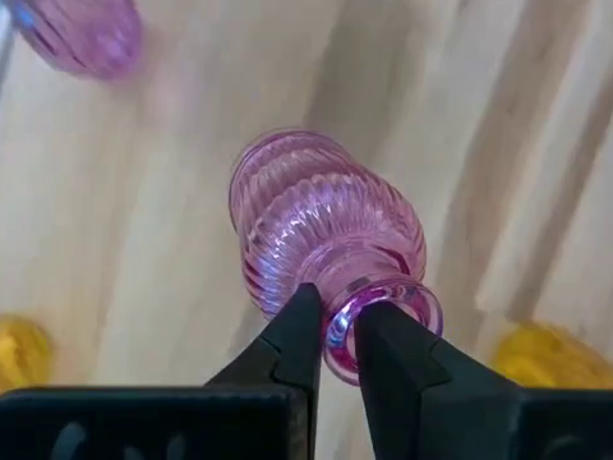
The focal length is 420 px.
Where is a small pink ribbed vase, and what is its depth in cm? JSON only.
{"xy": [325, 222], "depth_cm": 11.3}
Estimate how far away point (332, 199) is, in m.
0.116
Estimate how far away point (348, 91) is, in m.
0.301
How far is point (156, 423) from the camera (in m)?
0.035
